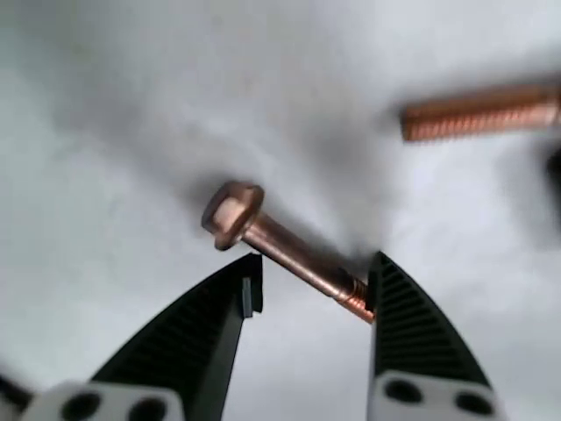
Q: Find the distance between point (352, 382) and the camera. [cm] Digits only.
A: 16
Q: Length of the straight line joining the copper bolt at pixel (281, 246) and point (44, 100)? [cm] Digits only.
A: 8
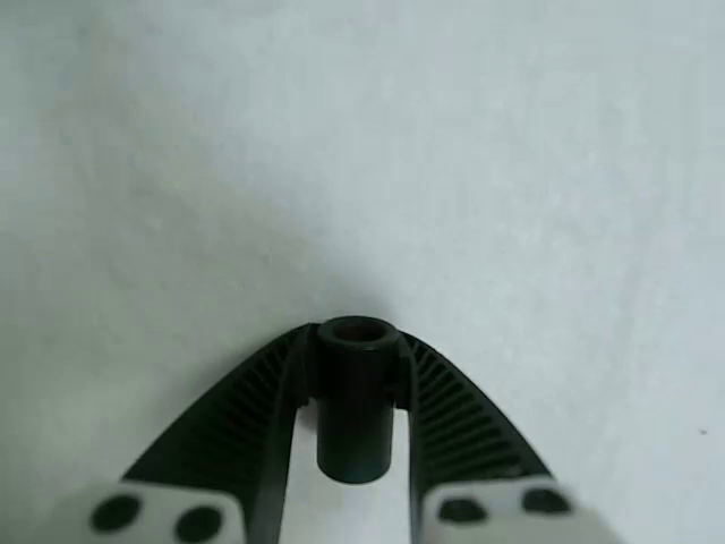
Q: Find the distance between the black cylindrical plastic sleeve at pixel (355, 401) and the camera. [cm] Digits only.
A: 12
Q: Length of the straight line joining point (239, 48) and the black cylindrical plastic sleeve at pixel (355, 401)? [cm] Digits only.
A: 9
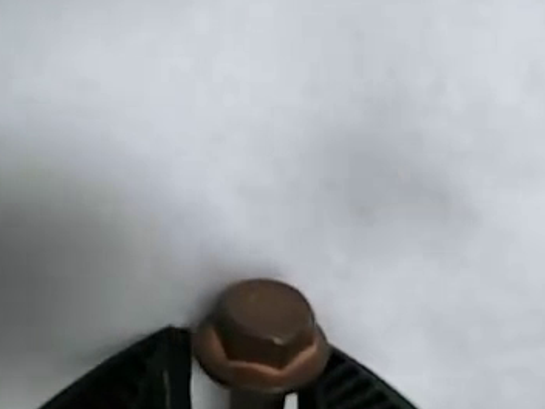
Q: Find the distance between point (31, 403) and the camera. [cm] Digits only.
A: 13
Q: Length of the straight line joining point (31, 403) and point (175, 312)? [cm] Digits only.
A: 4
